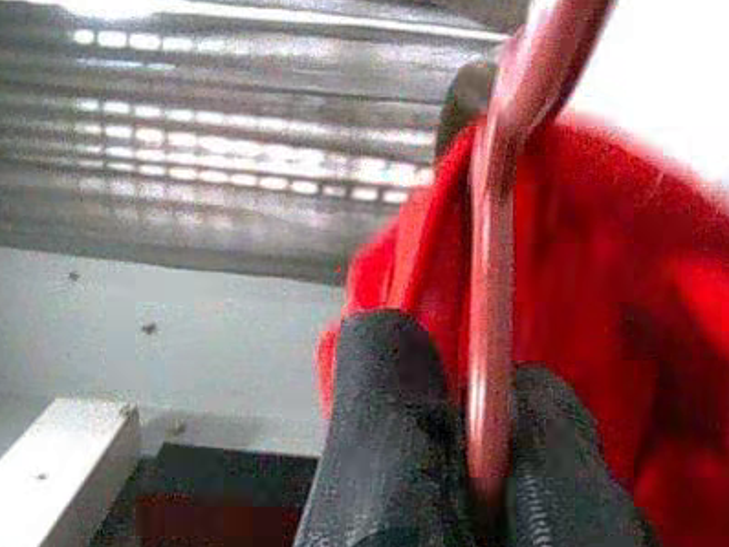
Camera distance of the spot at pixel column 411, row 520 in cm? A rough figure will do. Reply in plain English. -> Looking through the camera, the spot at pixel column 411, row 520 is about 6 centimetres away.
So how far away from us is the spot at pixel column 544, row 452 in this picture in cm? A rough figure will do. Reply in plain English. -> Measured from the camera, the spot at pixel column 544, row 452 is 7 centimetres away.
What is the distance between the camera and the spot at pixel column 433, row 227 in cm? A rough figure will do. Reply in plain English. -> The range from the camera to the spot at pixel column 433, row 227 is 11 centimetres.
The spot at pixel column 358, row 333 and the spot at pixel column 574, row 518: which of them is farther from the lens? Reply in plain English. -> As for the spot at pixel column 358, row 333 and the spot at pixel column 574, row 518, the farther away is the spot at pixel column 358, row 333.
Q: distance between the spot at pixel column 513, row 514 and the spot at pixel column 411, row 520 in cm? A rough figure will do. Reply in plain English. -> Between the spot at pixel column 513, row 514 and the spot at pixel column 411, row 520, the distance is 1 centimetre.
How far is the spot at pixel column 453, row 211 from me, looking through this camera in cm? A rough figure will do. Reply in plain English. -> The picture puts the spot at pixel column 453, row 211 at a depth of 11 centimetres.
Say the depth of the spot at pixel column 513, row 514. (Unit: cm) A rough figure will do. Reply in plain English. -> Measured from the camera, the spot at pixel column 513, row 514 is 6 centimetres away.
